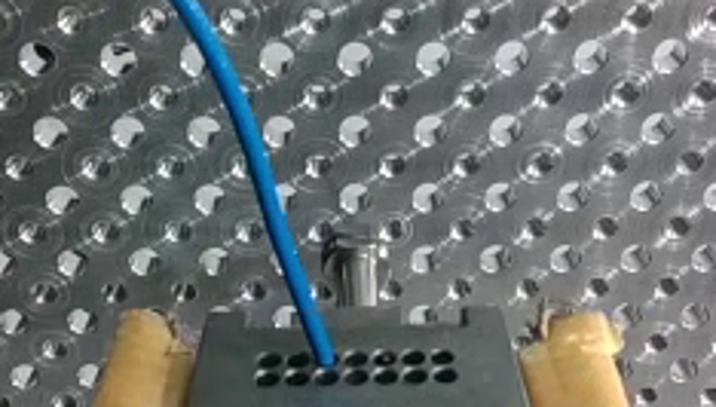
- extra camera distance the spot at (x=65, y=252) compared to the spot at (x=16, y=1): 34 millimeters
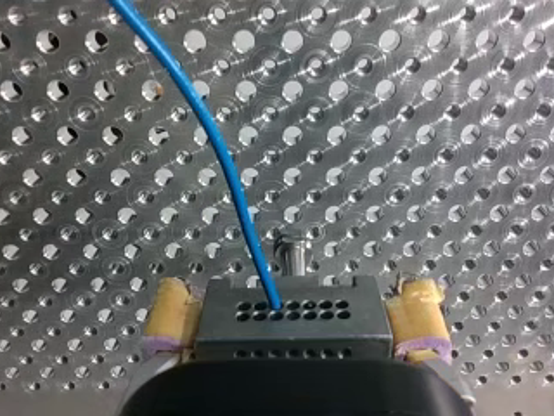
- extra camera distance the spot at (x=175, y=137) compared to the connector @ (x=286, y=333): 130 millimeters
